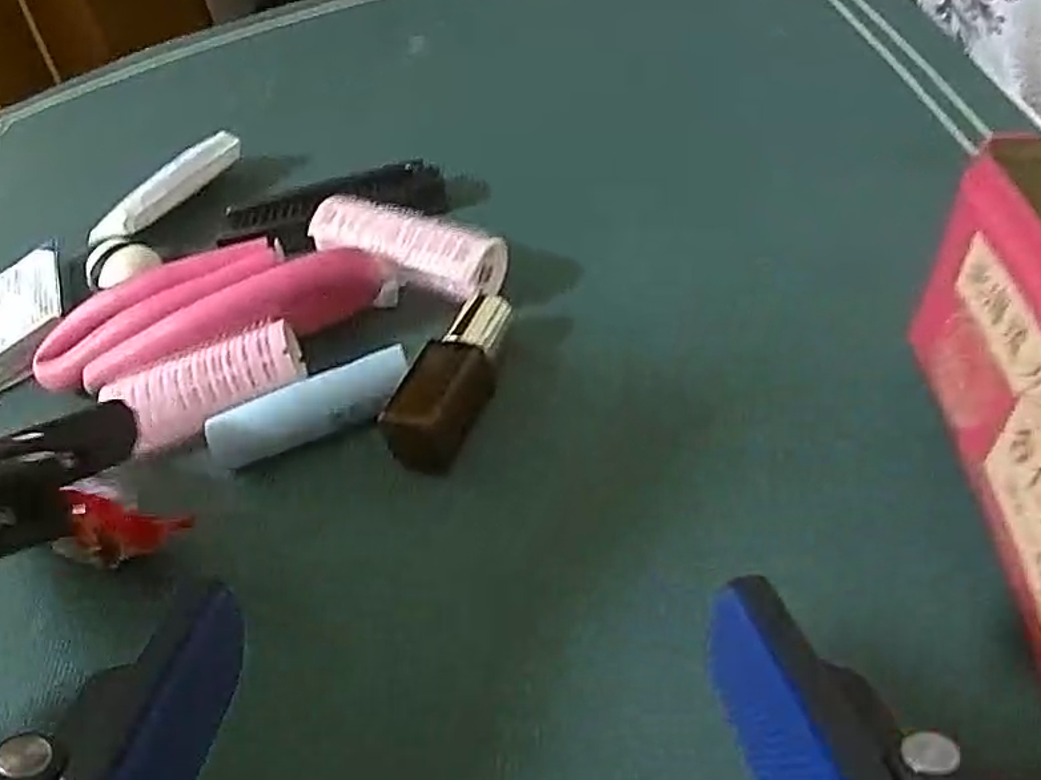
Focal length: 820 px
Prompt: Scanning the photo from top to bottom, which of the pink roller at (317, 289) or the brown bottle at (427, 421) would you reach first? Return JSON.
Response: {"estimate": "the pink roller"}

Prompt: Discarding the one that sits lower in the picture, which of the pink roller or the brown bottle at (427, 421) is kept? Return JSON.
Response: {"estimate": "the pink roller"}

